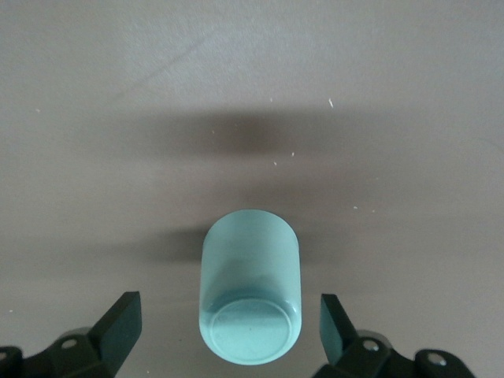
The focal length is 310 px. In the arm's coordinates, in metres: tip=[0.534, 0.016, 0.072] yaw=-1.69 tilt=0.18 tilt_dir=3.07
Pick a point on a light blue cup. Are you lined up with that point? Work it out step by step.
Light blue cup: pixel (250, 271)
Going straight down, the gripper lands at: (233, 301)
Gap right in the image ≈ 0.009 m
Gap up in the image ≈ 0.013 m
Image right, in the arm's axes = (cos(yaw), sin(yaw)) = (cos(-1.69), sin(-1.69)) = (-0.119, -0.993)
Image up, in the arm's axes = (-sin(yaw), cos(yaw)) = (0.993, -0.119)
Move = gap right * image right + gap up * image up = 0.009 * (-0.119, -0.993) + 0.013 * (0.993, -0.119) = (0.012, -0.010) m
New position = tip + move = (0.534, 0.016) + (0.012, -0.010) = (0.546, 0.006) m
Length of the move = sqrt(0.012^2 + (-0.010)^2) = 0.016 m
Lined up (within 0.02 m)? 0.016 < 0.02, so yes
